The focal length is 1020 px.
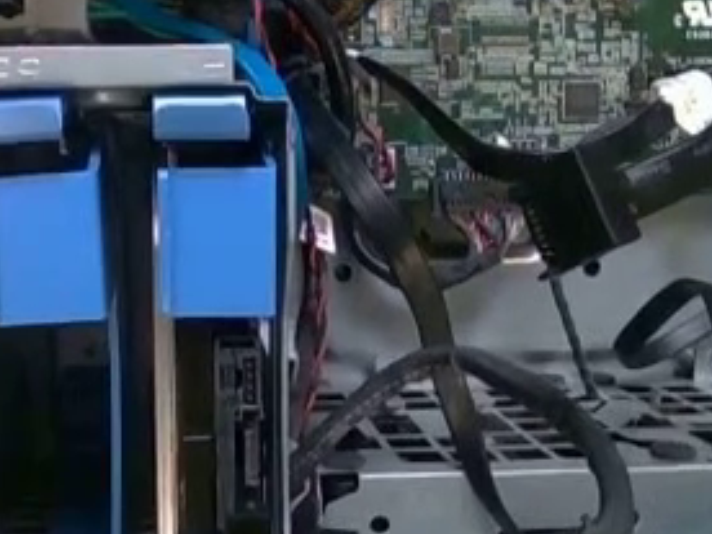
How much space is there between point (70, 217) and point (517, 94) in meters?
0.19

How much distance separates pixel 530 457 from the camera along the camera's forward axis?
27.1 cm

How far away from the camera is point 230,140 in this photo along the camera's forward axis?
0.584 ft

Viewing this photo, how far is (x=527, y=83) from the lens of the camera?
0.32m

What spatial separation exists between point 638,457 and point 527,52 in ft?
0.42

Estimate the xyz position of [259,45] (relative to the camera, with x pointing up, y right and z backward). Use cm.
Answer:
(4.8, -2.1, -22.0)

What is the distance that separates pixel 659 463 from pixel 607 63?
0.13 meters

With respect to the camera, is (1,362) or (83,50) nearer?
(83,50)

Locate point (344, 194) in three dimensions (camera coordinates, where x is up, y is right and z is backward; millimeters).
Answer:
(15, -3, -216)

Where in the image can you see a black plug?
[612, 187]

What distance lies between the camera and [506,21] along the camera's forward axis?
320mm

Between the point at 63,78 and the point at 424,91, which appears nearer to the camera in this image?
the point at 63,78

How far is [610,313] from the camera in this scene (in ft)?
1.14

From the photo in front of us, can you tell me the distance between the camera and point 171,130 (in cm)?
16.9

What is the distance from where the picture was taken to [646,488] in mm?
259

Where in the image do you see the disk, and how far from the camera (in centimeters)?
(246, 452), 18.7 centimeters

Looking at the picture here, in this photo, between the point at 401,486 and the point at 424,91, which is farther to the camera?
the point at 424,91

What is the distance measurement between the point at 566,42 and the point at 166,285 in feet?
0.63

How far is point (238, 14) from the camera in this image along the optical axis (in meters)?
0.23
